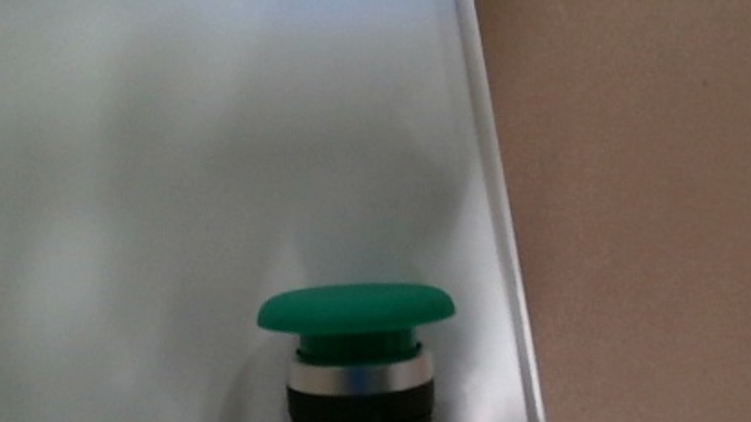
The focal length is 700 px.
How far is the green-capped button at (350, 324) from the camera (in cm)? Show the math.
Real size: about 3.5 cm
Edges: (265, 328), (440, 320)
Apparent size = sqrt((440 - 265)^2 + (328 - 320)^2) = 175 px
Distance = focal length * real size / apparent size = 700 * 3.5 / 175 = 14.0 cm
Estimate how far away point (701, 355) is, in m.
0.240
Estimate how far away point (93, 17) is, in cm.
16.0
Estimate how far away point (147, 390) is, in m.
0.164
